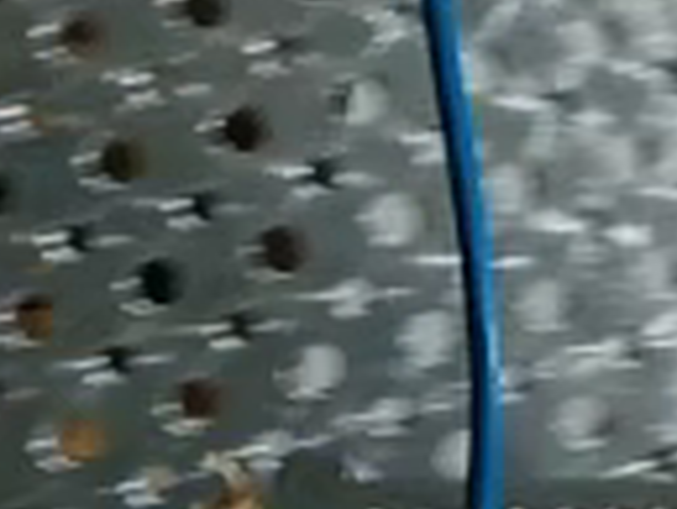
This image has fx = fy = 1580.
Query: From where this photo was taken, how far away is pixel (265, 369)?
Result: From the lens, pixel (265, 369) is about 0.25 m away.
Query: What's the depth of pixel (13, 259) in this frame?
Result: From where the picture was taken, pixel (13, 259) is about 0.25 m away.
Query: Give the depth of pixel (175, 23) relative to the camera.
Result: Measured from the camera, pixel (175, 23) is 0.25 m away.
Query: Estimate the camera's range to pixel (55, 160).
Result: From where the picture was taken, pixel (55, 160) is about 0.25 m away.
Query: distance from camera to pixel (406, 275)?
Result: Along the camera's viewing axis, pixel (406, 275) is 0.25 m out.
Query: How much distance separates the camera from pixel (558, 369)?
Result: Relative to the camera, pixel (558, 369) sits at a depth of 0.25 m.
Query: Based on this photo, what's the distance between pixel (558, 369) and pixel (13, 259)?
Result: The segment joining pixel (558, 369) and pixel (13, 259) has a length of 0.09 m.
